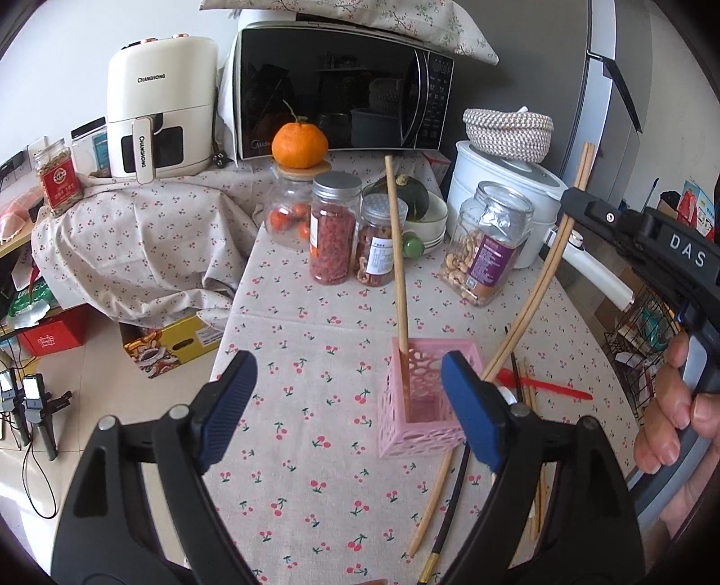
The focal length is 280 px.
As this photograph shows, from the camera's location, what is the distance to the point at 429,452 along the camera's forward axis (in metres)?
0.216

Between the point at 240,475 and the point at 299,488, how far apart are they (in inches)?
2.14

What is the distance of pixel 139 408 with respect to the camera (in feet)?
1.536

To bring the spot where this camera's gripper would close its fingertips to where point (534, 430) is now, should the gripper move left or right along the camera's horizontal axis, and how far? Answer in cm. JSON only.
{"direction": "right", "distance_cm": 5.6}

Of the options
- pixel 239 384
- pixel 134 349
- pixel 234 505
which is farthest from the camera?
pixel 134 349

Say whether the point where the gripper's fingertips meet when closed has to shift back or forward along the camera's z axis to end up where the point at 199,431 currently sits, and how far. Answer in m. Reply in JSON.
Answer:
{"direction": "back", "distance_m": 0.068}

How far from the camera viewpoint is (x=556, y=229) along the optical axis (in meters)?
0.388

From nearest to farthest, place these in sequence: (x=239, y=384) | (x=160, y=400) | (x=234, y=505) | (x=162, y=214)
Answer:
(x=239, y=384) < (x=234, y=505) < (x=162, y=214) < (x=160, y=400)

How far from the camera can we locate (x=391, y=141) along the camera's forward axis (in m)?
0.529

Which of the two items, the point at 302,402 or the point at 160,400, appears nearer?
the point at 302,402

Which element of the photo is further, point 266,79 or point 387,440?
point 266,79

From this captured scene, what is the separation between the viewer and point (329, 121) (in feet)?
1.473

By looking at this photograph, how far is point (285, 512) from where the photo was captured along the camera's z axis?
0.560 ft

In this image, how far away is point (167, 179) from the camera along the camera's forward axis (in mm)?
409

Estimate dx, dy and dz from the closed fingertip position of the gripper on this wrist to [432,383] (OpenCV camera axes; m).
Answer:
(0.082, 0.062, 0.115)

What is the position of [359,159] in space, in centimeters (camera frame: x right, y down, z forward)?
(2.6, -26.8, 56.4)

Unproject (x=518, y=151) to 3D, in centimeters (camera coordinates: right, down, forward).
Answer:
(27.7, -21.3, 35.2)

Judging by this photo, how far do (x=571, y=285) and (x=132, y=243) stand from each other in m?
1.519

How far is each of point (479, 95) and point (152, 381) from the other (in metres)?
1.141

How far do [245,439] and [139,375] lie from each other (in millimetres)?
544

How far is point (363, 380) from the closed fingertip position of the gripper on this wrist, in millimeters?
169

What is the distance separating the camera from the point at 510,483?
0.045 metres

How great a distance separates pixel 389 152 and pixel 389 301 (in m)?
0.391

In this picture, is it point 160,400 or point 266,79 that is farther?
point 160,400

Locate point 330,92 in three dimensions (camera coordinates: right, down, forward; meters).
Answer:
(-0.032, -0.337, 0.408)

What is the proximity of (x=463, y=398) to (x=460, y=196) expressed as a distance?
16.88 inches

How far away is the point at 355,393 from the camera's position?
271mm
